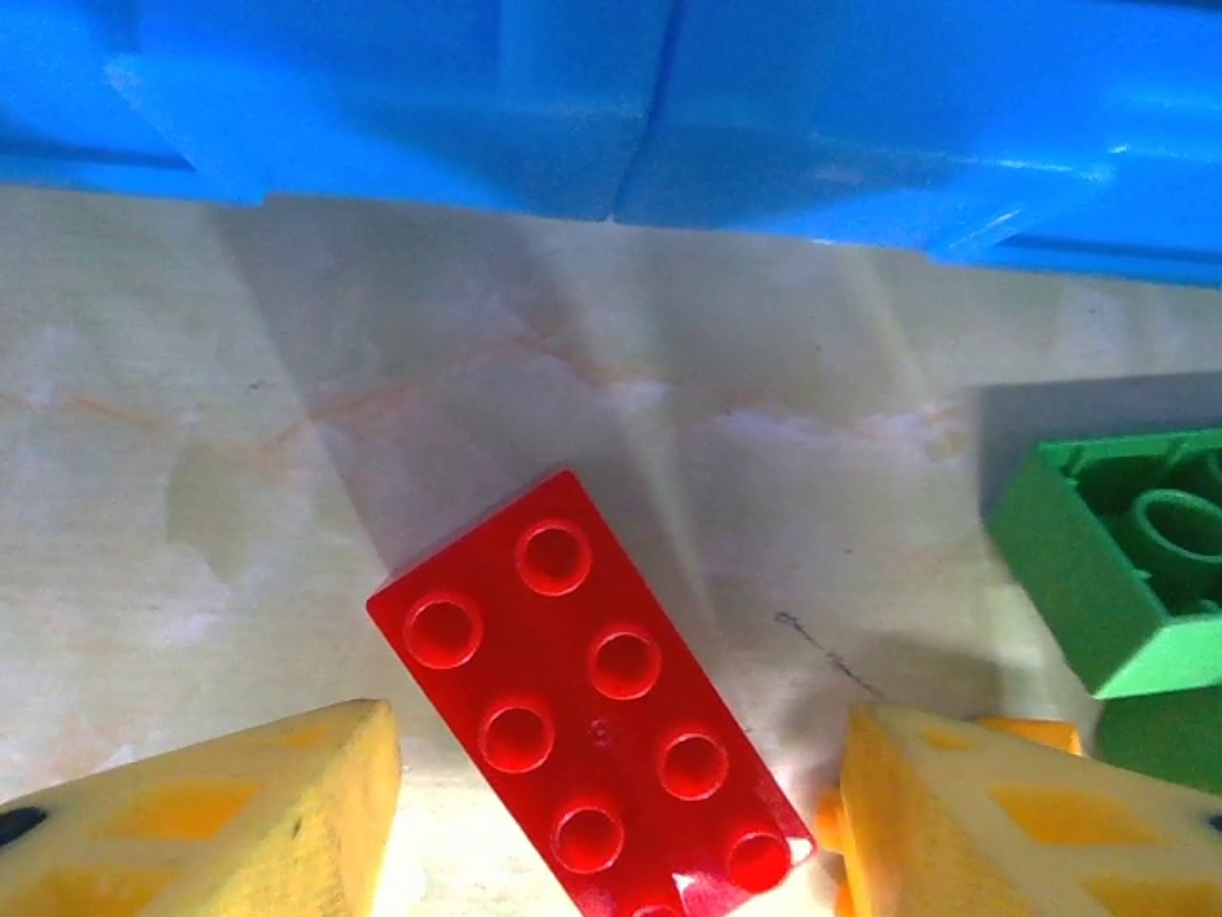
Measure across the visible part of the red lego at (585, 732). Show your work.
Actual span ≈ 3.0 cm
Edges: (496, 792), (695, 659)
Span in the image = √((695 − 496)² + (792 − 659)²) = 239 px
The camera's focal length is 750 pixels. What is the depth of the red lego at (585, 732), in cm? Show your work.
Distance = focal length × actual span / span in the image = 750 × 3.0 / 239 = 9.4 cm
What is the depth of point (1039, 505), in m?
0.109
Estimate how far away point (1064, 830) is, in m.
0.070
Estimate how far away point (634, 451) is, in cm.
11.7
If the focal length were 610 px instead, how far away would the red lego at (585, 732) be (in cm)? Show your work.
Distance = focal length × actual span / span in the image = 610 × 3.0 / 239 = 7.7 cm
